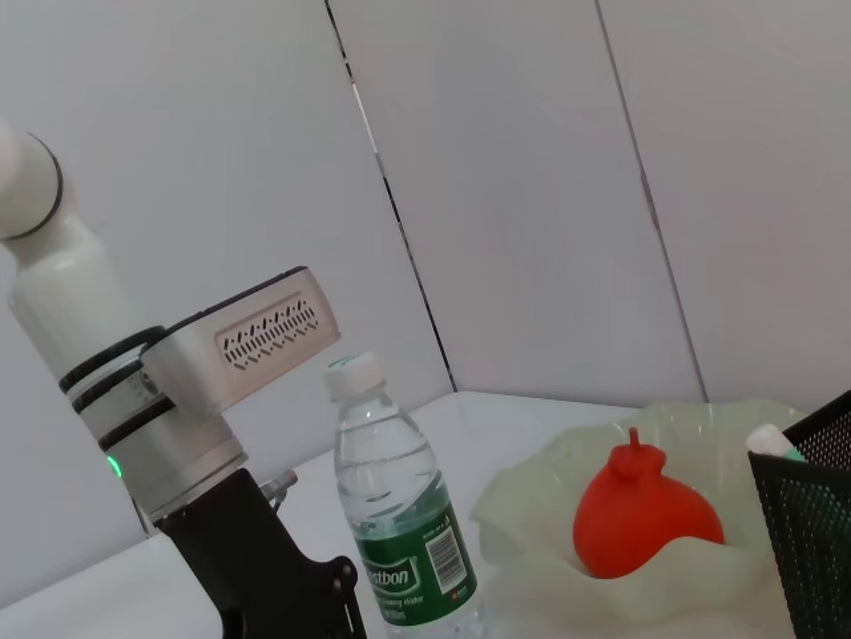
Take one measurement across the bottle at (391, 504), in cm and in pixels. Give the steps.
True size ≈ 5.9 cm
Edges: (347, 519), (446, 486)
Apparent size = √((446 − 347)² + (519 − 486)²) = 104 px
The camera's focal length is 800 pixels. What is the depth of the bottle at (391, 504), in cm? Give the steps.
Depth = focal length × true size / apparent size = 800 × 5.9 / 104 = 45.4 cm
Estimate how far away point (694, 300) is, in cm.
67.4
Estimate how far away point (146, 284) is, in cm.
87.0
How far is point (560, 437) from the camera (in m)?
0.584
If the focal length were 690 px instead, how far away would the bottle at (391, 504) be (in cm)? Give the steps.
Depth = focal length × true size / apparent size = 690 × 5.9 / 104 = 39.1 cm
